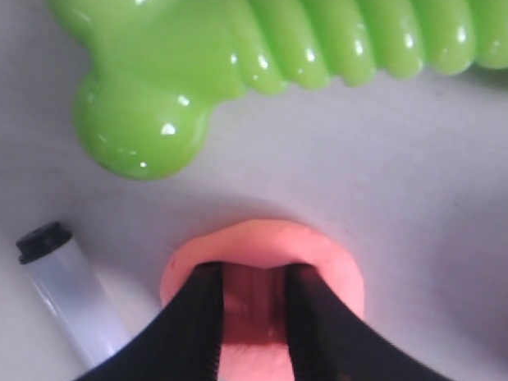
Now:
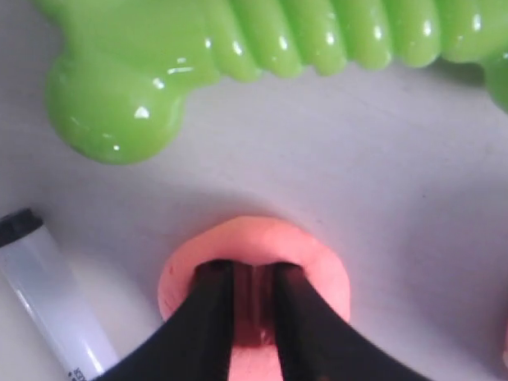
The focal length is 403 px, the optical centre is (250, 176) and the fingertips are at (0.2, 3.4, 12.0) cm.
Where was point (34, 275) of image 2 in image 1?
[63, 285]
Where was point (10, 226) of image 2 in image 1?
[40, 240]
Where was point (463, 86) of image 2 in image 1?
[500, 92]
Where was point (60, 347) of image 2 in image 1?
[82, 347]
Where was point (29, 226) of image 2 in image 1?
[58, 239]
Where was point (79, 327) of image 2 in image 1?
[102, 327]
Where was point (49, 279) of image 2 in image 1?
[78, 289]
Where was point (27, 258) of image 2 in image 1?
[57, 270]
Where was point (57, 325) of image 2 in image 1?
[82, 327]
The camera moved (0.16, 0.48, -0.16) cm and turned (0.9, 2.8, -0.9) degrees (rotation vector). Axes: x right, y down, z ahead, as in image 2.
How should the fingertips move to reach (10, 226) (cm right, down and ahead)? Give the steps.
Same point in image 1: (40, 240)
Lens distortion: small
With the camera's turn undone = (40, 240) rotated by (-0.9, -2.8, 0.9) degrees = (13, 245)
Parallax in y = 245 - 226 = 19 px
Pixels from centre = 245 - 176 = 69 px
Depth = (focal length * move down - pixels from centre * move ahead) / parallax = (403 * 0.48 - 69 * (-0.16)) / 19 = (193.44 - (-11.04)) / 19 = 204.48 / 19 = 10.8 cm
Right of the camera = (x - centre x) * depth / focal length = (10 - 250) * 10.8 / 403 = -6.4 cm
Down from the camera = (y - centre y) * depth / focal length = (226 - 176) * 10.8 / 403 = 1.3 cm
From the fingertips = (right, down, depth) - fingertips = (-6.4, 1.3, 10.8) - (0.2, 3.4, 12.0) = (-6.6, -2.1, -1.2) cm
Would closing now pinch that exact spot? no
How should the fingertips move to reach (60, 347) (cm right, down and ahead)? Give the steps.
Same point in image 1: (82, 347)
Lens distortion: small
With the camera's turn undone = (82, 347) rotated by (-0.9, -2.8, 0.9) degrees = (54, 356)
Parallax in y = 356 - 347 = 9 px, too small to triangulate
Depth ~ 12.1 cm
Right of the camera = (x - centre x) * depth / focal length = (60 - 250) * 12.1 / 403 = -5.7 cm
Down from the camera = (y - centre y) * depth / focal length = (347 - 176) * 12.1 / 403 = 5.1 cm
From the fingertips = (right, down, depth) - fingertips = (-5.7, 5.1, 12.1) - (0.2, 3.4, 12.0) = (-5.9, 1.7, 0.1) cm
Would closing now pinch that exact spot? no
